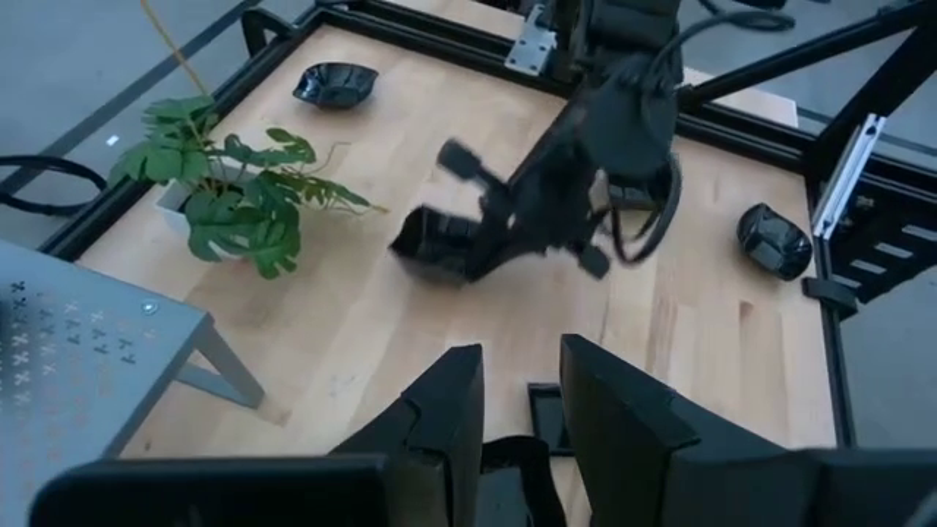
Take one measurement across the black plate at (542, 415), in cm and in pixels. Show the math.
Actual size ≈ 6.1 cm
Edge pixels: (541, 384), (555, 456)
Size in the image = √((555 - 541)² + (456 - 384)²) = 73 px
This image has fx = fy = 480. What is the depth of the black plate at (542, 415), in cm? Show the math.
Distance = focal length × actual size / size in the image = 480 × 6.1 / 73 = 40.1 cm
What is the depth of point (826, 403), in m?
0.456
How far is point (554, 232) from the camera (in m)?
0.382
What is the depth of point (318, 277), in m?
0.462
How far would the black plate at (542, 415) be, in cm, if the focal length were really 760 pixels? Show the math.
Distance = focal length × actual size / size in the image = 760 × 6.1 / 73 = 63.5 cm
